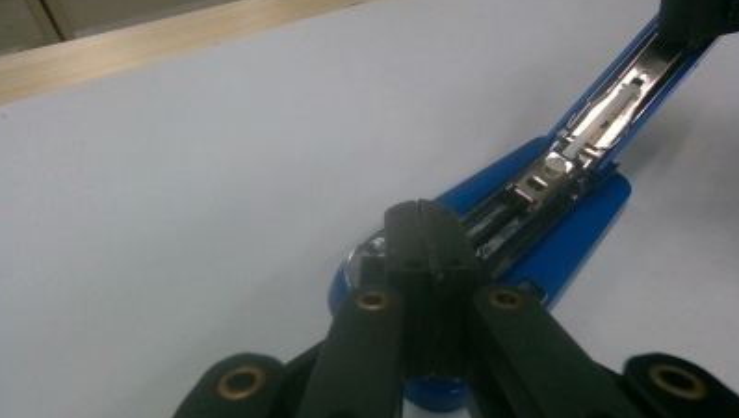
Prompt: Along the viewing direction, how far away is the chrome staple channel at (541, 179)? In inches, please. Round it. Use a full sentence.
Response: From the lens, the chrome staple channel at (541, 179) is about 5 inches away.

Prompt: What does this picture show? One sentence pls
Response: A black robot gripper is positioned over an opened blue stapler on a white tabletop.

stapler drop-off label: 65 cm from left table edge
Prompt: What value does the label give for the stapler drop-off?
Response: The label gives 65 cm from the left table edge.

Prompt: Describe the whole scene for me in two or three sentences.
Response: A blue stapler lies opened out on a white surface, with its shiny metal inner parts exposed. A black gripper with brass-coloured rings at its joints reaches in from the bottom, its closed fingers over the stapler. A strip of light wood runs along the top left, and another dark object is at the top right end of the stapler.

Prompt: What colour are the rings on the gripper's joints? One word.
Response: Brass

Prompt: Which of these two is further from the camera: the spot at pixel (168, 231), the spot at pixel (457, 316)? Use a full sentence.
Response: Depth comparison of the spot at pixel (168, 231) and the spot at pixel (457, 316): the farther is the spot at pixel (168, 231).

